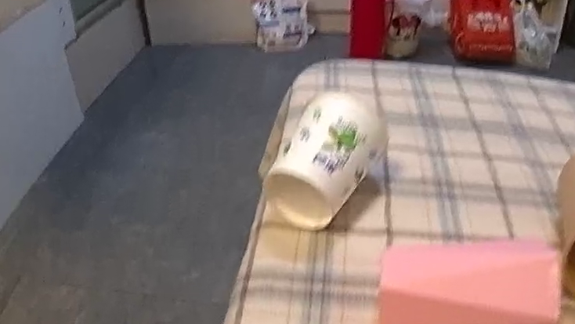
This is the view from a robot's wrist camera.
Q1. Suppose each object is pasted where the other one was. Is the pink block located at column 476, row 297 now to the right or left of the white cup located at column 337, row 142?
A) left B) right
A1. A)

Q2. If a printed copy of the photo were rotated by 180 degrees twice, where would the pink block located at column 476, row 297 be, left or right?
A) left B) right
A2. B)

